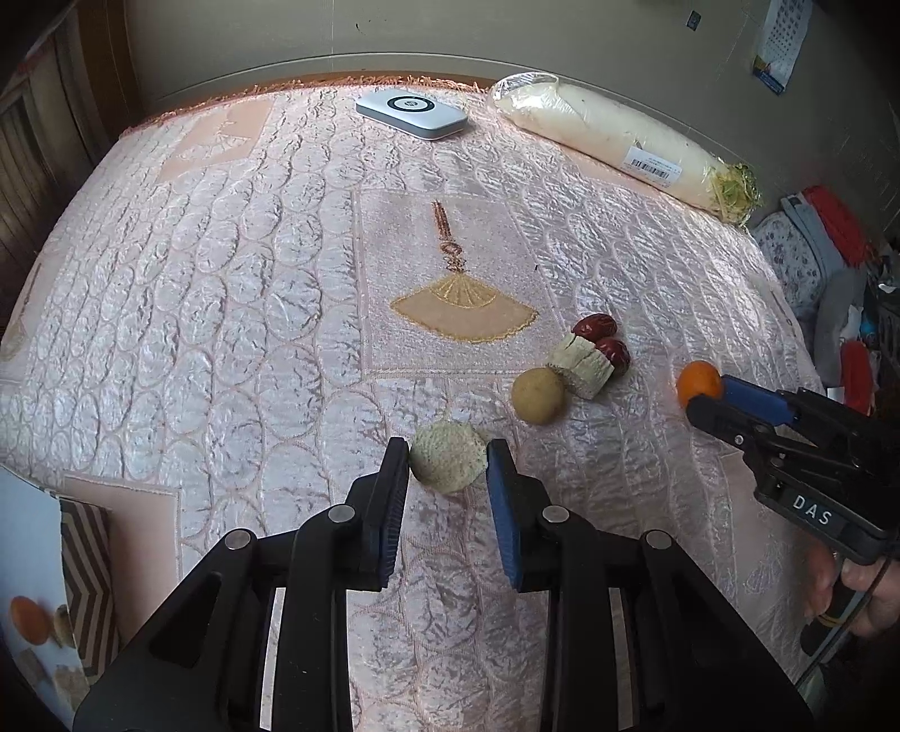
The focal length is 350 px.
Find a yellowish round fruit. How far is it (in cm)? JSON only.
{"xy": [538, 394], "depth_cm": 14.1}
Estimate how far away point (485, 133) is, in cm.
26.7
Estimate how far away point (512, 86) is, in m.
0.239
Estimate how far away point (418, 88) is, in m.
0.299
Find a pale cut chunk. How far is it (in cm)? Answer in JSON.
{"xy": [580, 366], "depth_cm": 14.2}
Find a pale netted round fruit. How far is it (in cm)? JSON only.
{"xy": [449, 465], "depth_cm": 11.6}
